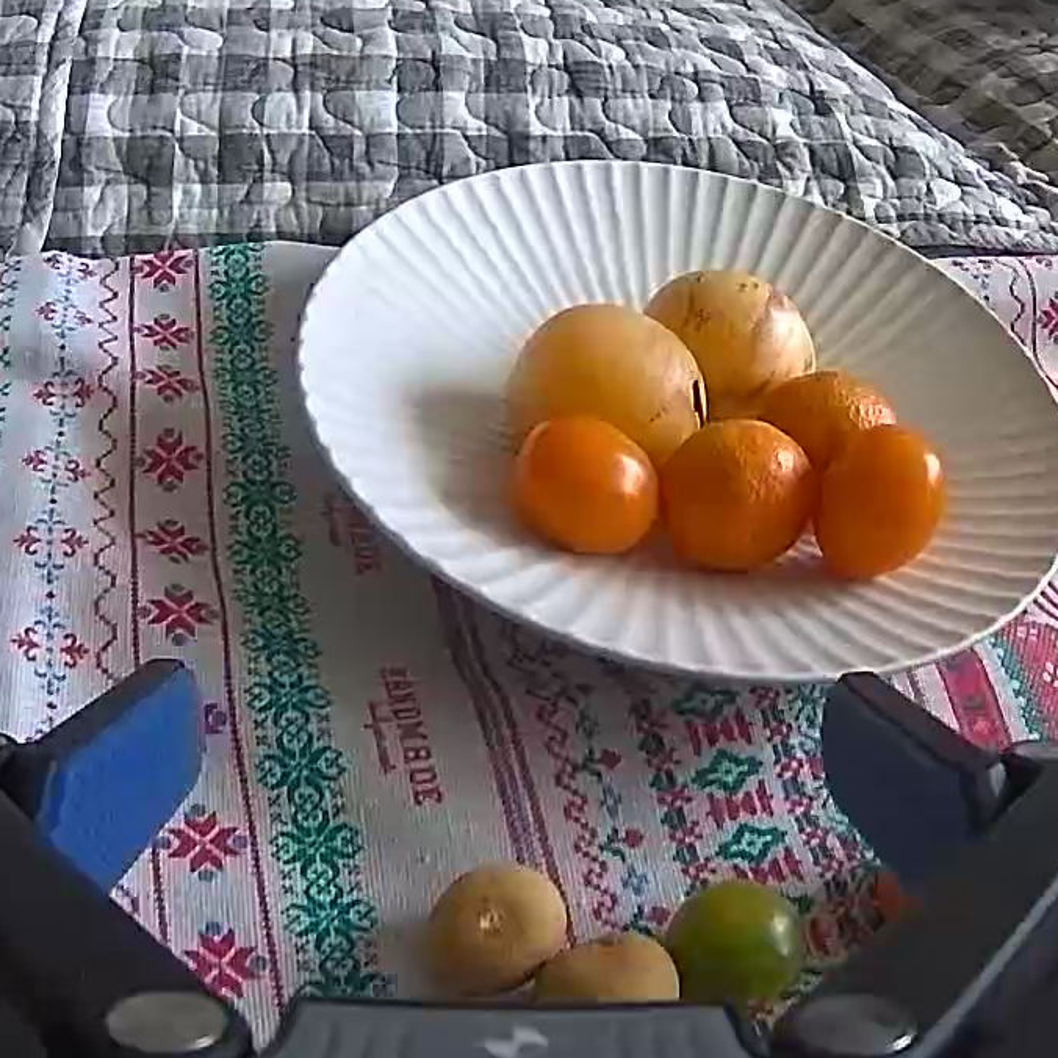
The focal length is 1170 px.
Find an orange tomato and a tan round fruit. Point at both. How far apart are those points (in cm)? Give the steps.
Orange tomato: pixel (587, 484), depth ≈ 26.6 cm
Tan round fruit: pixel (612, 365), depth ≈ 28.4 cm
Gap across the image ≈ 2.9 cm
Depth gap = 28.4 − 26.6 = 1.8 cm
Distance = √(gap across the image² + depth gap²) = √(2.9² + 1.8²) = 3.4 cm
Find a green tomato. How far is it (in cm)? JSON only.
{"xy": [734, 936], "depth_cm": 20.3}
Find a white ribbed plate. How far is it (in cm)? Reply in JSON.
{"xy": [421, 315], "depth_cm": 32.5}
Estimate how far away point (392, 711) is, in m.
0.25
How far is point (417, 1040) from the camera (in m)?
0.06
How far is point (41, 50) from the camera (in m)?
0.36
